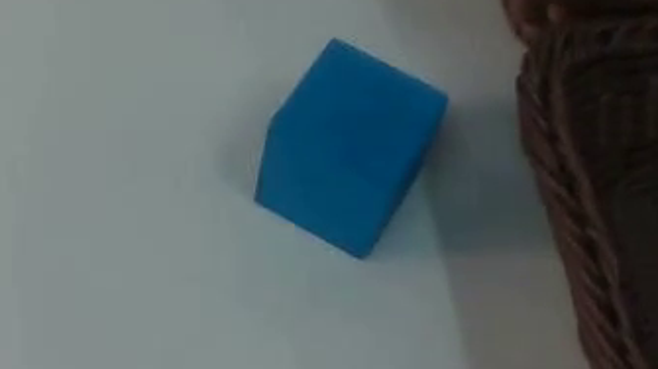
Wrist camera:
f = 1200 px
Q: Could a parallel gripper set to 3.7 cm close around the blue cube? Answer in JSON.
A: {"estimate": false}
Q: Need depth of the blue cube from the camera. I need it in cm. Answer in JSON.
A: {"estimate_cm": 41.9}
